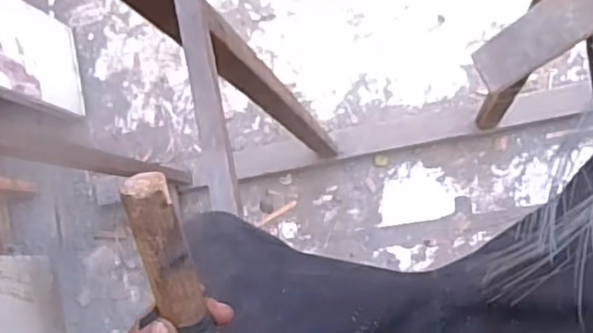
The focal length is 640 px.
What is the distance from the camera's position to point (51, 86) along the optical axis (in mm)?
2661

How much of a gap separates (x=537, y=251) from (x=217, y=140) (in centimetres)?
42.2

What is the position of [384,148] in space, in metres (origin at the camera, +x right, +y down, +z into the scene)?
(0.362, -0.063, 2.577)

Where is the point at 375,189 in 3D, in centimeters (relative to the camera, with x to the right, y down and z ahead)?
(31.8, 9.6, 250.6)

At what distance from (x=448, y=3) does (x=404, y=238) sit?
918 mm

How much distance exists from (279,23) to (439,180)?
0.912 m

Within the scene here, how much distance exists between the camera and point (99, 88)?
2842mm

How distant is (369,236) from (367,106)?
520 mm

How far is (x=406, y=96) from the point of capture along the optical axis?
2529mm

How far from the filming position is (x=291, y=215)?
2.598 meters

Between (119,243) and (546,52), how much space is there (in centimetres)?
239.5

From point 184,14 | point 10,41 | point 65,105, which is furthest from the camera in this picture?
point 65,105

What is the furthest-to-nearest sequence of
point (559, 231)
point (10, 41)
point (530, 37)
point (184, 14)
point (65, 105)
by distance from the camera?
point (65, 105), point (10, 41), point (184, 14), point (530, 37), point (559, 231)

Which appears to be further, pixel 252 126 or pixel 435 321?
pixel 252 126

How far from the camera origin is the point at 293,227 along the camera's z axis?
101.97 inches

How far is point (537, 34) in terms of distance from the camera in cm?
71.9

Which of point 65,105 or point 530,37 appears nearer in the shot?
point 530,37

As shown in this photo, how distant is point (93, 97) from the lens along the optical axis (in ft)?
9.331

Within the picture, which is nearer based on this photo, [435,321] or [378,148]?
[435,321]

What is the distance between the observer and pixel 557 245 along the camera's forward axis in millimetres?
507

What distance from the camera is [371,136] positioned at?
256.6 cm

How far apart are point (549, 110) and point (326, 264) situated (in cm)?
202.0

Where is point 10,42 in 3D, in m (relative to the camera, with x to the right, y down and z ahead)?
(-1.030, -0.432, 2.463)
